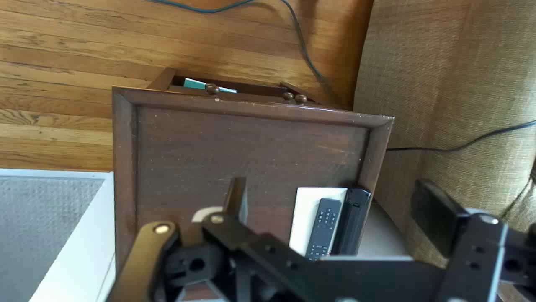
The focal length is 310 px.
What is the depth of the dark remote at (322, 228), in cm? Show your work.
True size ≈ 4.8 cm
Edges: (312, 226), (334, 232)
Size in the image = sqrt((334 - 312)^2 + (232 - 226)^2) = 23 px
Depth = focal length * true size / size in the image = 310 * 4.8 / 23 = 64.7 cm
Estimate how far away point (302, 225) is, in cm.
63.3
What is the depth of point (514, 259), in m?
0.113
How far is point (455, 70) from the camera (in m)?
0.728
